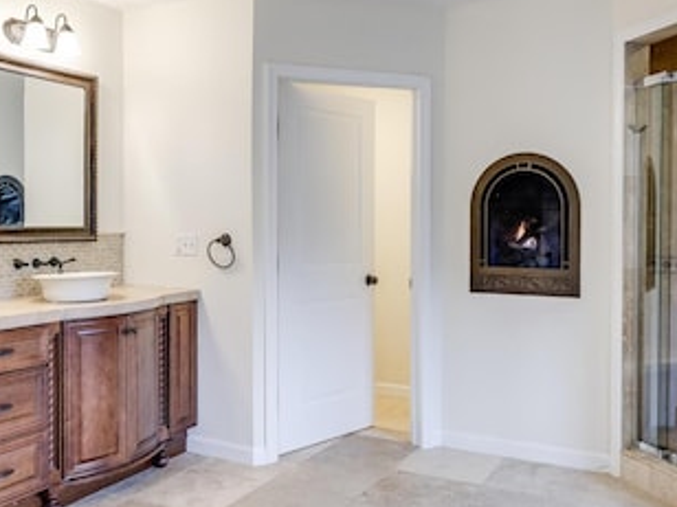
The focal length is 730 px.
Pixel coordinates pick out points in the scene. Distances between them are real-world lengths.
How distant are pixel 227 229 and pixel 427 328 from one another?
1.22m

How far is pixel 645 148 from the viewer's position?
11.7 feet

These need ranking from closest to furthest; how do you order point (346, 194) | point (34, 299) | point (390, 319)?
point (34, 299) < point (346, 194) < point (390, 319)

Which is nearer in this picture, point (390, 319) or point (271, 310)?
point (271, 310)

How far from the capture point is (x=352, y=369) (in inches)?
172

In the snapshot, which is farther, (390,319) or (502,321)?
(390,319)

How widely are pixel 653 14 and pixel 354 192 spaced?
72.6 inches

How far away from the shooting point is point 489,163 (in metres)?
3.93

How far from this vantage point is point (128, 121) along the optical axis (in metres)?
4.07

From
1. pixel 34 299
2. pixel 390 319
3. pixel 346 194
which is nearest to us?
pixel 34 299

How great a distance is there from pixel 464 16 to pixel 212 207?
67.8 inches

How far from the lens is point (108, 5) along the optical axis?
156 inches

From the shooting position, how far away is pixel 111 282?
3.87 m

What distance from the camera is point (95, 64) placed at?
12.9 feet

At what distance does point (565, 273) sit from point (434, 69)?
1308 millimetres

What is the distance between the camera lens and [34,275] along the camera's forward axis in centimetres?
359

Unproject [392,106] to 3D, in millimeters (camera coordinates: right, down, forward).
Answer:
(381, -1055, 5185)

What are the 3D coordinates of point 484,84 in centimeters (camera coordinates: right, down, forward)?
(79, -92, 392)

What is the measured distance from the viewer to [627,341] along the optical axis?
142 inches

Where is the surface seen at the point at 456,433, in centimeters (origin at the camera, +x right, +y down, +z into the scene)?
(65, 99, 410)

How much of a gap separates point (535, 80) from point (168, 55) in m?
1.97

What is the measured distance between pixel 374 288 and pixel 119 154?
1.88 m

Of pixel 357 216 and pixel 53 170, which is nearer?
pixel 53 170
